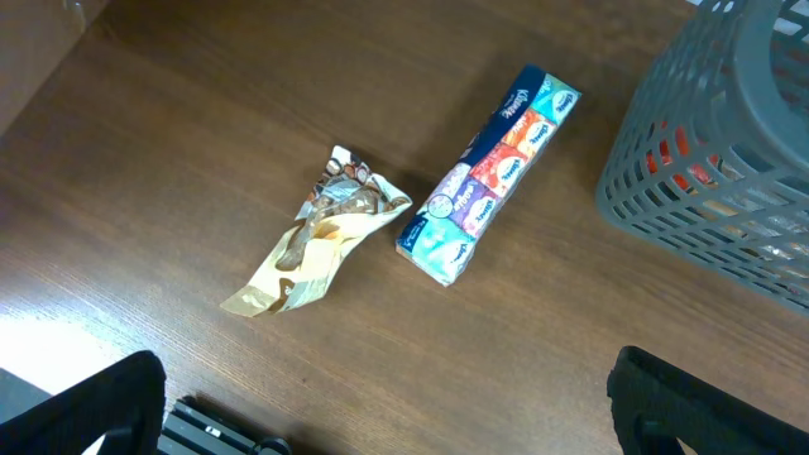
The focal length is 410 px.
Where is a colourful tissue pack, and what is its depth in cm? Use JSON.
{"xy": [439, 238], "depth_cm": 41.9}
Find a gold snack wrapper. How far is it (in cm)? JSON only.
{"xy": [355, 202], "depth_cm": 43.2}
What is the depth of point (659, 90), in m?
0.409
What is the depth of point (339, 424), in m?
0.435
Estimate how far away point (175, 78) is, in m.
0.513
